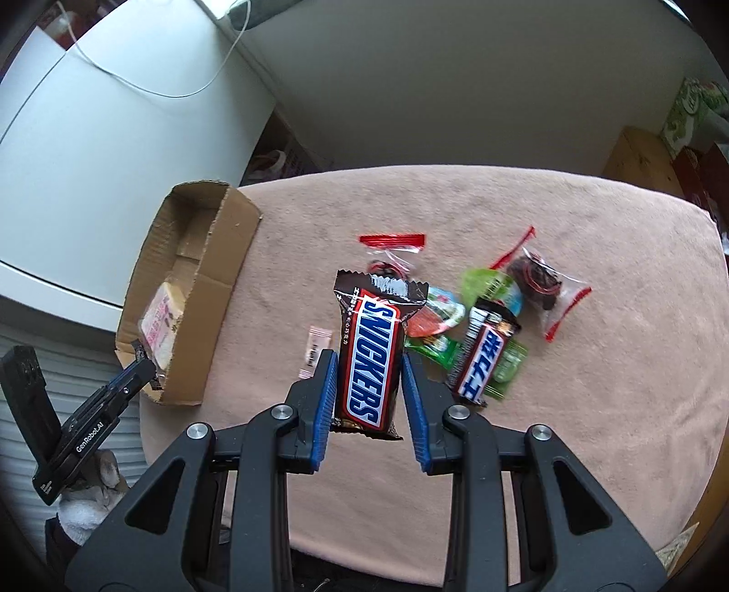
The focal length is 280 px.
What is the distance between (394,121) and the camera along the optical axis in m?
0.67

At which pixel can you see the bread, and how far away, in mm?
(161, 319), 273 mm

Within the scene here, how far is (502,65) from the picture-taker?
40.9 centimetres

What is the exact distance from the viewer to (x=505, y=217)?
22.1 cm

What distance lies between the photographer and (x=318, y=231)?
0.919ft

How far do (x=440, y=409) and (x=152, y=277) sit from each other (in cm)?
42.3

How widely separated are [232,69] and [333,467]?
75.9cm

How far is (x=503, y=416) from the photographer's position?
7.14 inches

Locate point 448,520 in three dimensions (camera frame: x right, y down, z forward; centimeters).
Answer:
(6.8, 19.1, 16.5)

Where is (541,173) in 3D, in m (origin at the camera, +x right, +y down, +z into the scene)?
(0.171, -0.112, 0.218)

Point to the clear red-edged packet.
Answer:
(391, 248)

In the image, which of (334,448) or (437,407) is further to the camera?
(334,448)

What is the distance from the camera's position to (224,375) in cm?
27.2

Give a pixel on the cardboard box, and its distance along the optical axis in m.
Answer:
(214, 292), 0.270 m

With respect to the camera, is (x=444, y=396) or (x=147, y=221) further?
(x=147, y=221)

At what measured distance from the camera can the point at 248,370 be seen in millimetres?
264

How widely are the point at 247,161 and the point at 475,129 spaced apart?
0.59m

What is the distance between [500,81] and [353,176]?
0.50 m

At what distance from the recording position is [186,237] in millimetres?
356

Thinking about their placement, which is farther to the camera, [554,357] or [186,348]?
[186,348]
